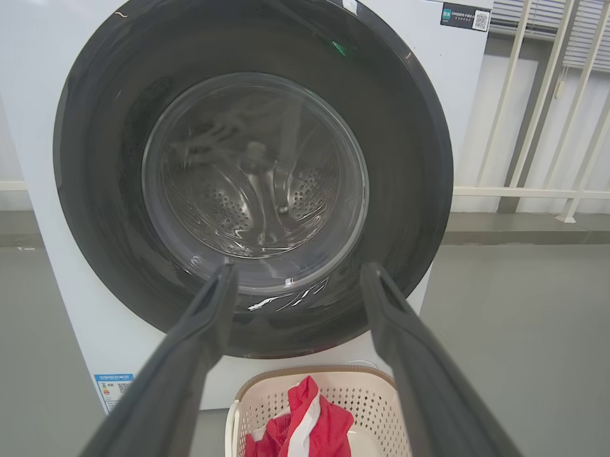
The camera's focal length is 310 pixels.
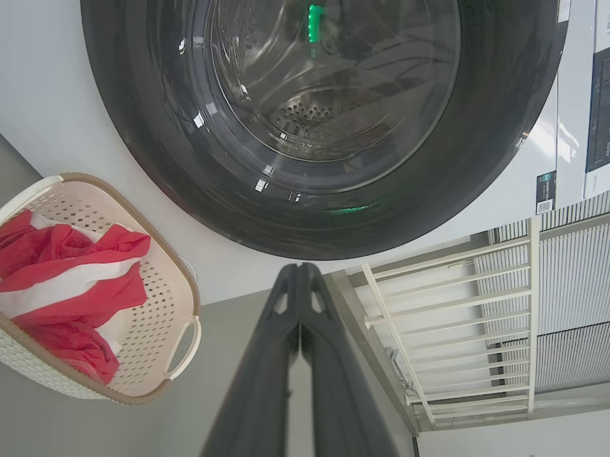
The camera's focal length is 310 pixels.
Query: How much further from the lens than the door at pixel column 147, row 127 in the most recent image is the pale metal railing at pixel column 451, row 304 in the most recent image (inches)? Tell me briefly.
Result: About 53.3 inches further away.
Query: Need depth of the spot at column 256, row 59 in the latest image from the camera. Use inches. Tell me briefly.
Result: Looks like 14.9 inches.
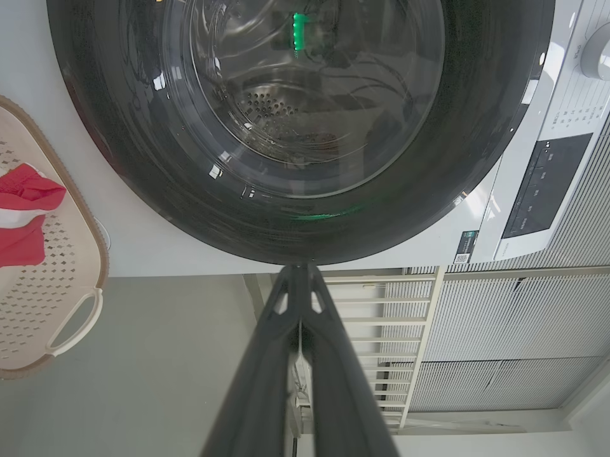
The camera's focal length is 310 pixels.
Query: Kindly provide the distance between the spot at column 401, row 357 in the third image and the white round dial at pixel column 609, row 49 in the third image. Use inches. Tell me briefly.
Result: Straight line: 77.8 inches.
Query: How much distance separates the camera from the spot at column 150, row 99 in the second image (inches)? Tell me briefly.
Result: About 14.9 inches from the camera.
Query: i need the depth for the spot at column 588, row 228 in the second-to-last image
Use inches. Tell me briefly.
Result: Looks like 60.7 inches.
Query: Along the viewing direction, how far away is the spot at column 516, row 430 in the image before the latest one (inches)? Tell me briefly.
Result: Depth: 83.7 inches.
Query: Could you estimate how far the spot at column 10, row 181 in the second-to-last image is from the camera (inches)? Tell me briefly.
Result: Its depth is about 16.5 inches.
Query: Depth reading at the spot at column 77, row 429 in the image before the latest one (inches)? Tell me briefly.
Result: Maybe 16.6 inches.
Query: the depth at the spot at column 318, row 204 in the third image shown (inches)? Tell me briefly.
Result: Approximately 17.6 inches.
